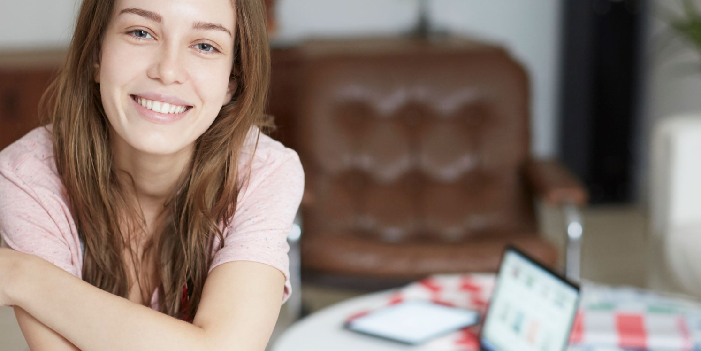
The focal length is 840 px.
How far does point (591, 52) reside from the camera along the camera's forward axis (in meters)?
3.92

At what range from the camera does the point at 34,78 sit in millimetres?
3321

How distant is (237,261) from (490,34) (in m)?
3.25

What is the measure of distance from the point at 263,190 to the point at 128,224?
0.19m

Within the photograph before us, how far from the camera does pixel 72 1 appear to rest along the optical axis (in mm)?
3720

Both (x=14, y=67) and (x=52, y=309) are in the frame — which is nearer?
(x=52, y=309)

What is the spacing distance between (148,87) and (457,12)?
10.4 feet

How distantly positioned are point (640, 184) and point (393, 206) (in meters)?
1.98

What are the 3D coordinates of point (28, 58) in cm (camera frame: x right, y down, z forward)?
(-131, -47, 342)

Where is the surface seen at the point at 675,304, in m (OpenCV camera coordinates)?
(0.62, 0.24, 1.60)

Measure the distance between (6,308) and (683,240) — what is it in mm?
2134

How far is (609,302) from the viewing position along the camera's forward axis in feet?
5.21

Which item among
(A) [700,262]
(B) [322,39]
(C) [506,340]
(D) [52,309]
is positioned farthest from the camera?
(B) [322,39]

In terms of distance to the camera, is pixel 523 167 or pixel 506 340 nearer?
pixel 506 340

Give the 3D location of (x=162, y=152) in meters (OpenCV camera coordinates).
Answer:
(-0.23, -0.03, 1.02)

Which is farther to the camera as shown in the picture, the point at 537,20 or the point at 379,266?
the point at 537,20

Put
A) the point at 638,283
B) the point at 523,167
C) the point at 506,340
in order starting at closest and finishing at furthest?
the point at 506,340 → the point at 523,167 → the point at 638,283

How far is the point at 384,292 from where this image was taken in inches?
88.1

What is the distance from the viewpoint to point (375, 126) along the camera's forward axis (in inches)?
106

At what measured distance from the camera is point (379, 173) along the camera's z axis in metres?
2.66

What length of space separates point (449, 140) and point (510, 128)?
20 centimetres

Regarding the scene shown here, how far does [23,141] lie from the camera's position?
3.68 feet

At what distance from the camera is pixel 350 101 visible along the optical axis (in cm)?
267
